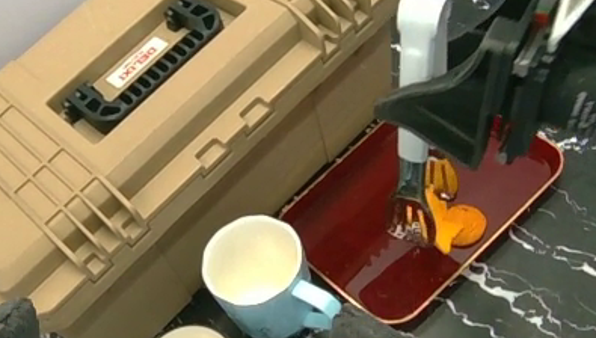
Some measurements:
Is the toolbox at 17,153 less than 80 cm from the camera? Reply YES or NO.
YES
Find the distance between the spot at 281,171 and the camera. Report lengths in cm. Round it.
62 cm
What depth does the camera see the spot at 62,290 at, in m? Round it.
0.45 m
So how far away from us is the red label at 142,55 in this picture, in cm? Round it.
56 cm
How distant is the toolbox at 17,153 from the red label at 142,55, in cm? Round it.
14 cm
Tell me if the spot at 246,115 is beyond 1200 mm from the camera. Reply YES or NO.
NO
